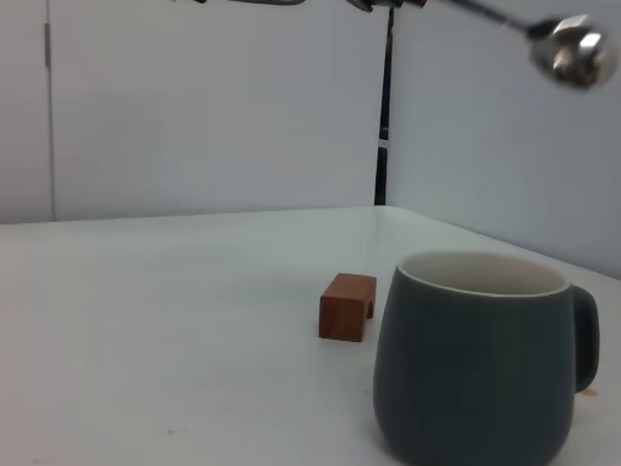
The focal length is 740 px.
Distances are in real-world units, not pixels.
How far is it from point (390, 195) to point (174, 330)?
0.56 metres

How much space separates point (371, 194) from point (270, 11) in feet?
0.91

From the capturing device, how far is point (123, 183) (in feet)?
2.82

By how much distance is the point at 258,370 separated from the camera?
44.3cm

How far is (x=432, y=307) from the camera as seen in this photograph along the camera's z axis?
0.32 metres

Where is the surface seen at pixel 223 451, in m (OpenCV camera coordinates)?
(-0.040, 0.102, 0.351)

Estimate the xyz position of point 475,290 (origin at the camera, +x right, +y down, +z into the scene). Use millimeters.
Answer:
(83, 29, 376)

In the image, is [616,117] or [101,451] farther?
[616,117]

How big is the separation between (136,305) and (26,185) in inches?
13.31

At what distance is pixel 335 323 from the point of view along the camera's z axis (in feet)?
1.62

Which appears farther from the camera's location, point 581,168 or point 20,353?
point 581,168

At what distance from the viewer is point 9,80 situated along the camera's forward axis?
78.5 cm

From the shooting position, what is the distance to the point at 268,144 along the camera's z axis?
92.1 cm

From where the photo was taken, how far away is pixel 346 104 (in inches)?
37.49

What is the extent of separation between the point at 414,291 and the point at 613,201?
436 mm

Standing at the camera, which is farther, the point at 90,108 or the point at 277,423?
the point at 90,108

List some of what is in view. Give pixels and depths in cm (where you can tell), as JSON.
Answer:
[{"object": "spoon", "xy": [568, 48]}, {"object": "cup", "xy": [476, 364], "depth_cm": 31.3}]

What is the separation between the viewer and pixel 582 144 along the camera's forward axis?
2.338 feet
